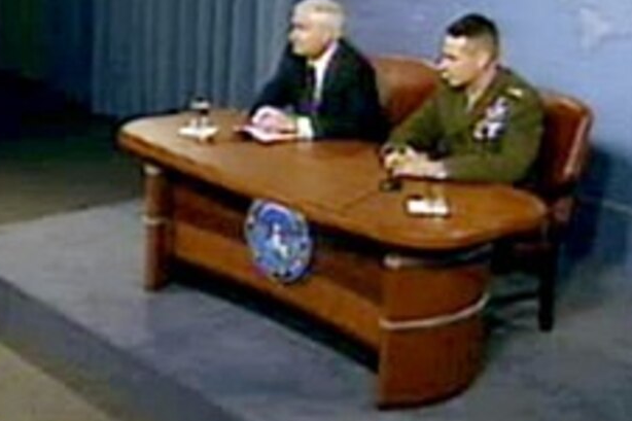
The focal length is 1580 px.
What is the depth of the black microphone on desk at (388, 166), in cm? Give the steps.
Edge pixels: (390, 146), (390, 191)
Real span ≈ 13.6 cm
Apparent span = 191 − 146 = 45 px
Depth = focal length × real span / apparent span = 1580 × 13.6 / 45 = 477.5 cm
